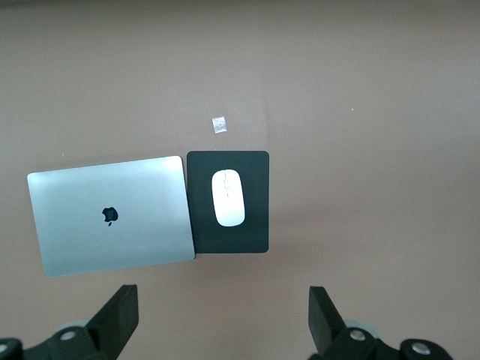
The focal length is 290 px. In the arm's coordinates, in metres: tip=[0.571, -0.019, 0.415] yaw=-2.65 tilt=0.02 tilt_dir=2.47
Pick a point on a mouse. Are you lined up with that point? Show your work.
Mouse: at (227, 191)
Going straight down, the gripper lands at: (235, 193)
Offset right in the image ~ -0.015 m
Offset up in the image ~ 0.004 m
Image right, in the arm's axes = (cos(yaw), sin(yaw)) = (cos(-2.65), sin(-2.65)) = (-0.882, -0.472)
Image up, in the arm's axes = (-sin(yaw), cos(yaw)) = (0.472, -0.882)
Move = offset right * image right + offset up * image up = -0.015 * (-0.882, -0.472) + 0.004 * (0.472, -0.882) = (0.015, 0.004) m
Goal = tip + move = (0.571, -0.019) + (0.015, 0.004) = (0.586, -0.015) m
Length of the move = sqrt(0.015**2 + 0.004**2) = 0.016 m
Lined up (within 0.02 m)? 0.016 < 0.02, so yes
